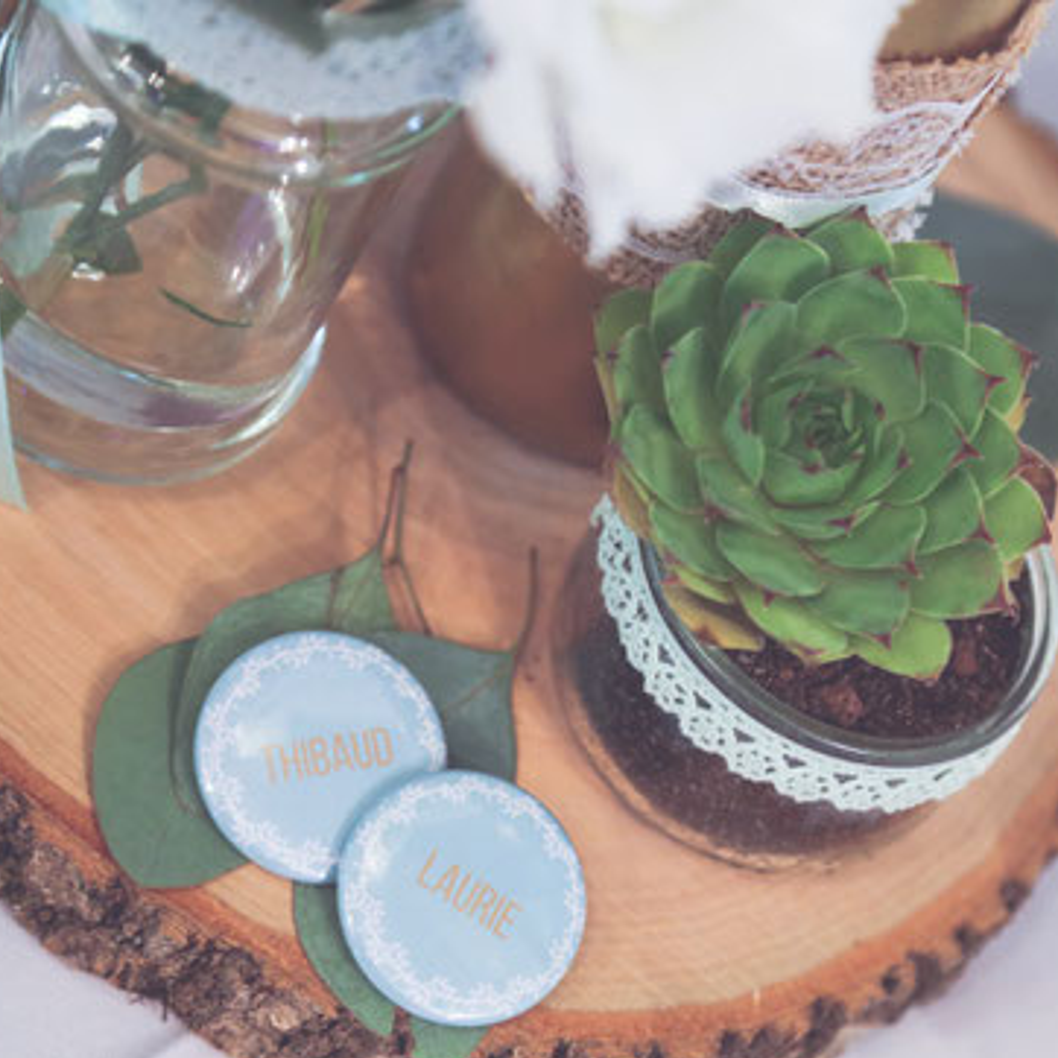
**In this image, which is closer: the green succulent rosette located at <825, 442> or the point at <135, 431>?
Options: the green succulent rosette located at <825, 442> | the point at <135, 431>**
the green succulent rosette located at <825, 442>

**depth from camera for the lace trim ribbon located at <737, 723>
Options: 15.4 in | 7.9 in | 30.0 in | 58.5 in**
15.4 in

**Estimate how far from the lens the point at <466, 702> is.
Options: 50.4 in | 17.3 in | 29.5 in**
17.3 in

